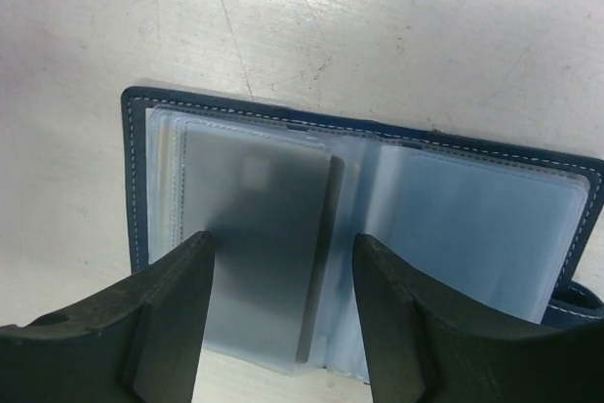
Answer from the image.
In the image, the sideways direction toward the card holder at (x=465, y=220) for the gripper is right.
For the card holder at (x=465, y=220) to get to the grey card at (x=256, y=220), it must be dragged across the image to the left.
